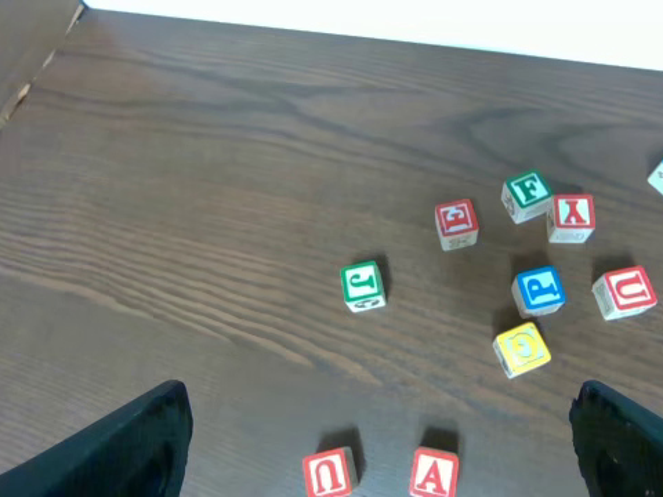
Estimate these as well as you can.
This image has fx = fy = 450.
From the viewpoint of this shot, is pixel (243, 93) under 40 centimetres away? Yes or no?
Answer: No
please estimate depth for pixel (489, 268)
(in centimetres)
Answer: It's roughly 36.8 centimetres from the lens.
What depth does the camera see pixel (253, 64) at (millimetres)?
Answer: The depth is 517 millimetres.
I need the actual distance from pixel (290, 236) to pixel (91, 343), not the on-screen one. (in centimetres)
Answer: Approximately 20.5 centimetres.
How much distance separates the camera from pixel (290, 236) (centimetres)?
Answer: 42.4 centimetres from the camera.
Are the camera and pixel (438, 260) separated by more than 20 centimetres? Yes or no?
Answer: Yes
